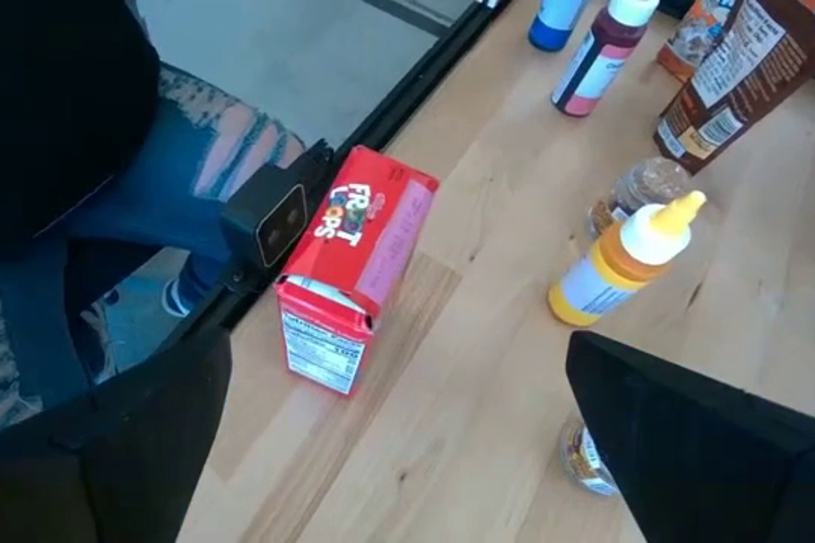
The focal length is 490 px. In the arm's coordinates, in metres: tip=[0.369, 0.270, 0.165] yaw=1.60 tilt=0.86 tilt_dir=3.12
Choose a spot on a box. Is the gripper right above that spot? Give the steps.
Box: pixel (346, 266)
Spot straight below the gripper: (358, 460)
Gap right in the picture ≈ -0.013 m
Gap up in the picture ≈ 0.048 m
Picture right, in the arm's axes = (cos(yaw), sin(yaw)) = (cos(1.60), sin(1.60)) = (-0.029, 1.000)
Picture up, in the arm's axes = (-sin(yaw), cos(yaw)) = (-1.000, -0.029)
Move = gap right * picture right + gap up * picture up = -0.013 * (-0.029, 1.000) + 0.048 * (-1.000, -0.029) = (-0.048, -0.014) m
Goal = tip + move = (0.369, 0.270) + (-0.048, -0.014) = (0.321, 0.256) m
Length of the move = sqrt((-0.048)^2 + (-0.014)^2) = 0.050 m
Lined up (within 0.02 m)? 0.050 >= 0.02, so no
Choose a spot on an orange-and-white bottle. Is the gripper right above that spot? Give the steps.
Orange-and-white bottle: pixel (637, 246)
Spot straight below the gripper: (358, 460)
Gap right in the picture ≈ 0.130 m
Gap up in the picture ≈ 0.087 m
Picture right, in the arm's axes = (cos(yaw), sin(yaw)) = (cos(1.60), sin(1.60)) = (-0.029, 1.000)
Picture up, in the arm's axes = (-sin(yaw), cos(yaw)) = (-1.000, -0.029)
Move = gap right * picture right + gap up * picture up = 0.130 * (-0.029, 1.000) + 0.087 * (-1.000, -0.029) = (-0.091, 0.127) m
Goal = tip + move = (0.369, 0.270) + (-0.091, 0.127) = (0.278, 0.397) m
Length of the move = sqrt((-0.091)^2 + 0.127^2) = 0.156 m
Lined up (within 0.02 m)? 0.156 >= 0.02, so no
